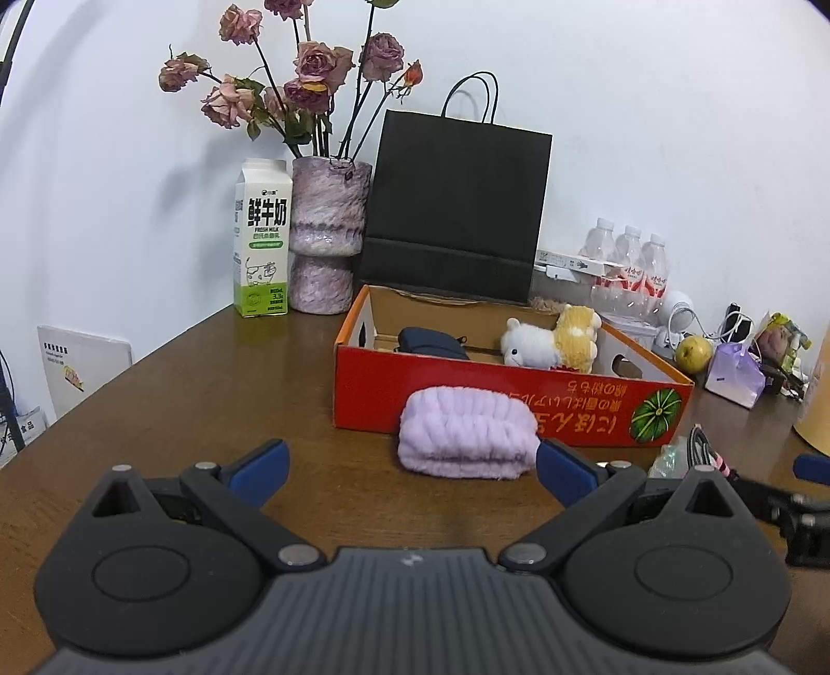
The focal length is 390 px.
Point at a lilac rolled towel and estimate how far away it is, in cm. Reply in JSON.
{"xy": [467, 434], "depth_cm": 24.1}
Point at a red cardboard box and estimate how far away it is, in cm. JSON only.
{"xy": [519, 395], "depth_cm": 28.8}
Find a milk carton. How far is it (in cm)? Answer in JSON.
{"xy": [262, 239], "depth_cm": 50.6}
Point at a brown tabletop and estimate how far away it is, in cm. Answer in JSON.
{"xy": [208, 405], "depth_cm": 29.9}
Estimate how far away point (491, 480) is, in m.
0.261
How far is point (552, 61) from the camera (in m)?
0.535
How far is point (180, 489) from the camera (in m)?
0.082
